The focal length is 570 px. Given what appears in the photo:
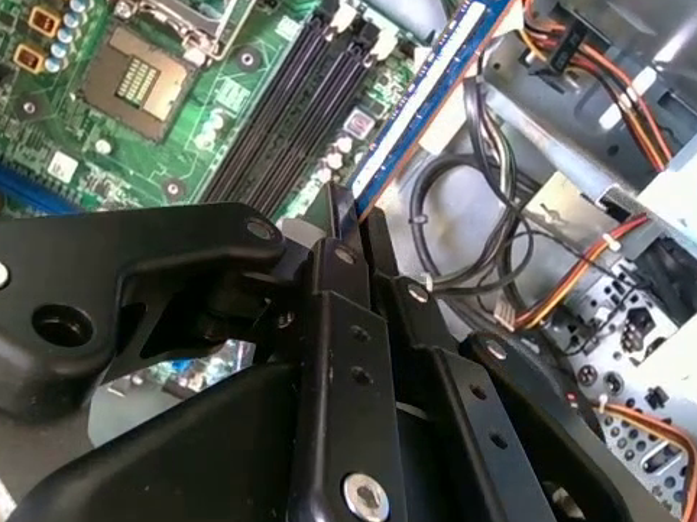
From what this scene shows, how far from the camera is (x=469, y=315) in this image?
277mm

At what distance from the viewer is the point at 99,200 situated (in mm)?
284

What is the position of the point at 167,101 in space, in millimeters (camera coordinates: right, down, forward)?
(-84, -74, 259)

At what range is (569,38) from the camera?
238 millimetres

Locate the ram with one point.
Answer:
[433, 71]

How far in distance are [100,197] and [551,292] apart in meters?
0.223

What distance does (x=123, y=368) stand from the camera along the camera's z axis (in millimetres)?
92

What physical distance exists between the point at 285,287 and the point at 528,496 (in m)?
0.057

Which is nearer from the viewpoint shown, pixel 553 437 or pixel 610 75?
pixel 553 437

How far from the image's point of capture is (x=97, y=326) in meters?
0.070

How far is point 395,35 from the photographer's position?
245 mm

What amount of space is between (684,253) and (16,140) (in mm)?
322

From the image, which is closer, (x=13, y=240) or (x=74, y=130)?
(x=13, y=240)

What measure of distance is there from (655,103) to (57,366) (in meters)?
0.292

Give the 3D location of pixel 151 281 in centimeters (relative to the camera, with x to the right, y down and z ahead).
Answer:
(-3.0, 0.3, 8.6)

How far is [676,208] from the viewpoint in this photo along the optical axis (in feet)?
0.454

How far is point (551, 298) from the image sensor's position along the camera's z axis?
0.863ft

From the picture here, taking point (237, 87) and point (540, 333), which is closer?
point (237, 87)
